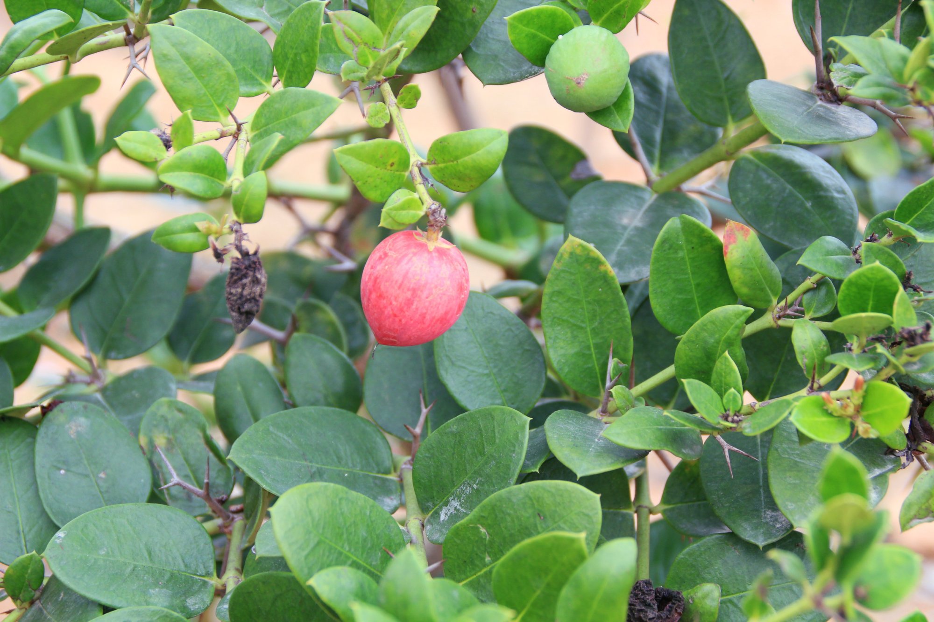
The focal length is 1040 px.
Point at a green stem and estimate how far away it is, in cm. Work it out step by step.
Position in the image: (406, 144)
Endpoints: (384, 82), (428, 206)
Apparent size = sqrt((428 - 384)**2 + (206 - 82)**2) = 132 px
Physical size ~ 2.6 cm
Depth = focal length * physical size / apparent size = 1040 * 2.6 / 132 = 20.5 cm
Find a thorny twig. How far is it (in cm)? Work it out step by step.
Position in the image: (195, 489)
Endpoints: (156, 450), (232, 519)
Apparent size = sqrt((232 - 156)**2 + (519 - 450)**2) = 103 px
Physical size ~ 2.4 cm
Depth = focal length * physical size / apparent size = 1040 * 2.4 / 103 = 24.2 cm
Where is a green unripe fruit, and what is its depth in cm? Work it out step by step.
Position in the image: (586, 68)
Endpoints: (566, 108), (607, 30)
Apparent size = sqrt((607 - 566)**2 + (108 - 30)**2) = 88 px
Physical size ~ 1.7 cm
Depth = focal length * physical size / apparent size = 1040 * 1.7 / 88 = 20.1 cm
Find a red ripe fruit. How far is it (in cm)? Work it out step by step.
Position in the image: (413, 289)
Endpoints: (383, 344), (440, 238)
Apparent size = sqrt((440 - 383)**2 + (344 - 238)**2) = 120 px
Physical size ~ 2.4 cm
Depth = focal length * physical size / apparent size = 1040 * 2.4 / 120 = 20.8 cm
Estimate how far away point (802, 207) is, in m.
0.247
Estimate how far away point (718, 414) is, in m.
0.200
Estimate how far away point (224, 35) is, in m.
0.219
